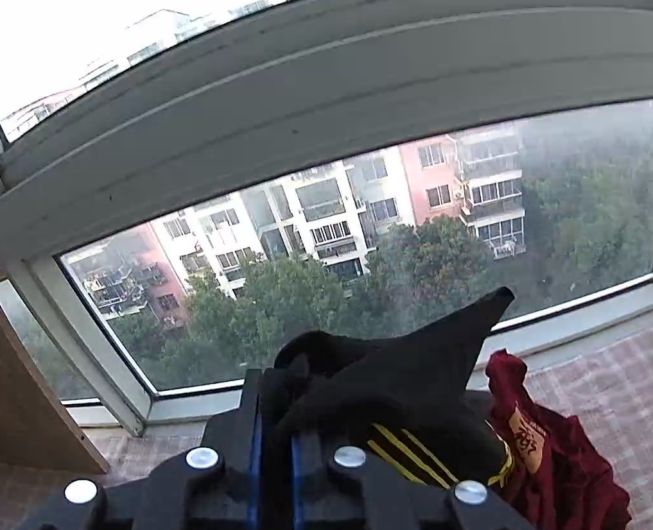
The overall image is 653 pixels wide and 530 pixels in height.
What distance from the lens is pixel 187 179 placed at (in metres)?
0.342

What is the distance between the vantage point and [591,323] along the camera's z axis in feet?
1.532

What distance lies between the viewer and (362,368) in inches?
4.32

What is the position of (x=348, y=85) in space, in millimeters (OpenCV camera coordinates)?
(21, -145, 299)

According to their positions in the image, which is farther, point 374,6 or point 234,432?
point 374,6

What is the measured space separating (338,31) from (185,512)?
14.36 inches

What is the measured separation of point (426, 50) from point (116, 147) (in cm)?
28.9

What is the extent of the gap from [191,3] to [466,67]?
0.274 m

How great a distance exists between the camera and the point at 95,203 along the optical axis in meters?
0.351

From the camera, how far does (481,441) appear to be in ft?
0.396

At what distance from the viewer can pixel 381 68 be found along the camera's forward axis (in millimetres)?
290

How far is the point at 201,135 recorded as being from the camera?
0.322 metres

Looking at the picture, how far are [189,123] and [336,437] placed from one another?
303 mm

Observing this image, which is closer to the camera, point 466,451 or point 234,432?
point 234,432

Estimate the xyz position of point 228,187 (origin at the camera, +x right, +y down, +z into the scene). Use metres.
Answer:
(-0.087, -0.070, 0.345)

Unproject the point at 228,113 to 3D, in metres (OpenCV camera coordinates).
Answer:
(-0.080, -0.130, 0.312)

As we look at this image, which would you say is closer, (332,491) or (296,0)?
(332,491)

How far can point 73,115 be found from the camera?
355 millimetres

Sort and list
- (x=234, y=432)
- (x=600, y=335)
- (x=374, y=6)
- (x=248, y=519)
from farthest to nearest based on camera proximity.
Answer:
(x=600, y=335)
(x=374, y=6)
(x=234, y=432)
(x=248, y=519)

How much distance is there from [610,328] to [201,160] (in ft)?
1.842

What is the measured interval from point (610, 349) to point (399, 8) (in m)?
0.480

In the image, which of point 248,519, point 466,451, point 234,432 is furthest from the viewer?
point 466,451

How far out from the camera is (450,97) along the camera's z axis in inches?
11.90
